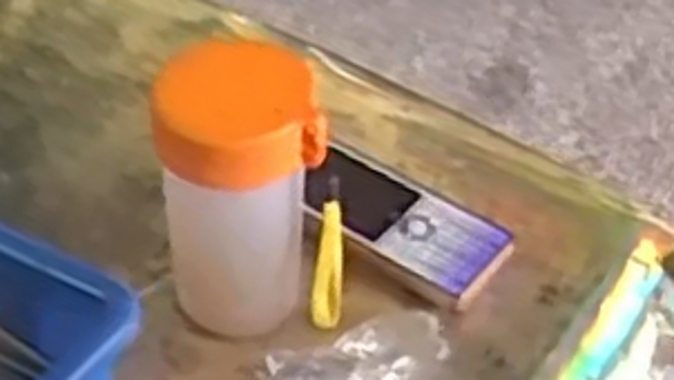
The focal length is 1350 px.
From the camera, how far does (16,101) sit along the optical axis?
0.77 meters

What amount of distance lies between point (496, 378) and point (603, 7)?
1.21 m

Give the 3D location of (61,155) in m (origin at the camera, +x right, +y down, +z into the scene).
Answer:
(-0.148, -0.019, 0.736)

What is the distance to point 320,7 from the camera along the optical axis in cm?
179.4

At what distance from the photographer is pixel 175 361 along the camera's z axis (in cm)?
63.4

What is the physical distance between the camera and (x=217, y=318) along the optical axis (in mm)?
642

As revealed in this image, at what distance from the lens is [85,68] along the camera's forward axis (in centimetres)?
78.8

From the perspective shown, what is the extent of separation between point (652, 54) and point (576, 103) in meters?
0.15

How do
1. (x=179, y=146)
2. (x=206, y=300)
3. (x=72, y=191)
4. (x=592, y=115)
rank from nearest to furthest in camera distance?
(x=179, y=146) → (x=206, y=300) → (x=72, y=191) → (x=592, y=115)

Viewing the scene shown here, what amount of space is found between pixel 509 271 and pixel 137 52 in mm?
271

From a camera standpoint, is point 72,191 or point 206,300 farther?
point 72,191

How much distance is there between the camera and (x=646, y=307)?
669 mm

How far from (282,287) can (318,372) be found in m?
0.05

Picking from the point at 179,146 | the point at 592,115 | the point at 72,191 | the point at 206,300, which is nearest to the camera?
the point at 179,146

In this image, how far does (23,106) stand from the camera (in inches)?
30.10

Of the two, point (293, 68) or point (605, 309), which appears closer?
point (293, 68)

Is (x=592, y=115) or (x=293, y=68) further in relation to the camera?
(x=592, y=115)

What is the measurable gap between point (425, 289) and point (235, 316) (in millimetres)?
92

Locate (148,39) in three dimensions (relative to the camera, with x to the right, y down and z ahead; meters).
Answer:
(-0.112, -0.089, 0.805)

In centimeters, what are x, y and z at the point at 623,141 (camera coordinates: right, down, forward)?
(33.4, -5.6, 156.1)

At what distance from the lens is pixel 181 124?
1.819 ft

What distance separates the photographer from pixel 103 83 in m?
0.78

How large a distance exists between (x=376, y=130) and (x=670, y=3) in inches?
44.09
